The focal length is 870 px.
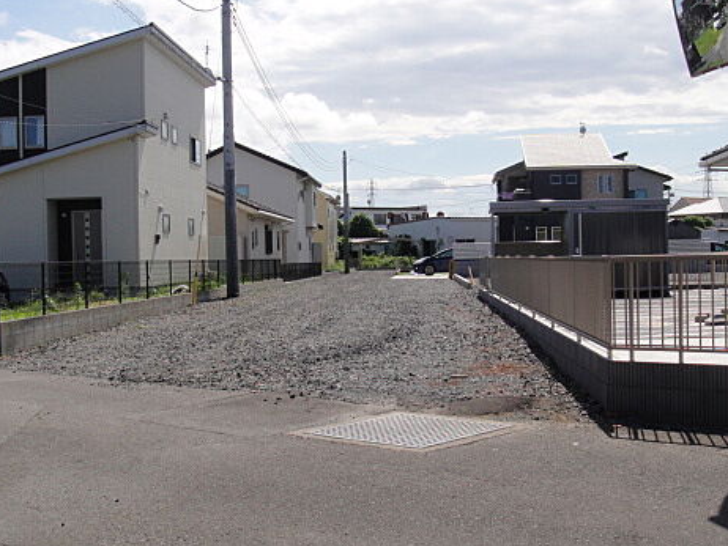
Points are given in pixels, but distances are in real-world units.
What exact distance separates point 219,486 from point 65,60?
80.7 feet

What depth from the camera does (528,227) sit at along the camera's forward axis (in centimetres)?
3464

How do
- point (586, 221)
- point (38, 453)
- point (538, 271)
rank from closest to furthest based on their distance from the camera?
point (38, 453) < point (538, 271) < point (586, 221)

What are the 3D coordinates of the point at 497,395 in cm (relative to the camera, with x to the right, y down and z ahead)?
(136, 126, 887)

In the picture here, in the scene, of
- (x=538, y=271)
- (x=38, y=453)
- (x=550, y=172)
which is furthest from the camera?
(x=550, y=172)

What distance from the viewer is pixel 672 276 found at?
765cm

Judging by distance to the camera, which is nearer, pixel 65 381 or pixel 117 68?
pixel 65 381

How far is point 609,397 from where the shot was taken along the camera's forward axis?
757 centimetres

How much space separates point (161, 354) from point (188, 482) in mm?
7391

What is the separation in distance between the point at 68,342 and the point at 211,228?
21.8 m

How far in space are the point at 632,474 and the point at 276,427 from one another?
128 inches

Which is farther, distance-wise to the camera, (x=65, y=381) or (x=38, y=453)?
(x=65, y=381)

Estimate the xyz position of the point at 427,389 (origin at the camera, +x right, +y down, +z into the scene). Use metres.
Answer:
(0.70, 1.27, 9.48)

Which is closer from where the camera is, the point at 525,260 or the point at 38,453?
the point at 38,453

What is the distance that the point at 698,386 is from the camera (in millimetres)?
7162

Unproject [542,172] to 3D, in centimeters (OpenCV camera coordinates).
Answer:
(1256, -708, 6067)

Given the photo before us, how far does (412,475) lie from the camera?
6.05m

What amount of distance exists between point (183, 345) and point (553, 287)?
20.9ft

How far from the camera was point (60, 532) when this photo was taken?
5154 millimetres

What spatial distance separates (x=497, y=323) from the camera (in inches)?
647

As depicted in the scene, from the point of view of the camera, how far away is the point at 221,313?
21244 millimetres

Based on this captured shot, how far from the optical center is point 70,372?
1201cm

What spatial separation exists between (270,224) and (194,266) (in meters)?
21.3
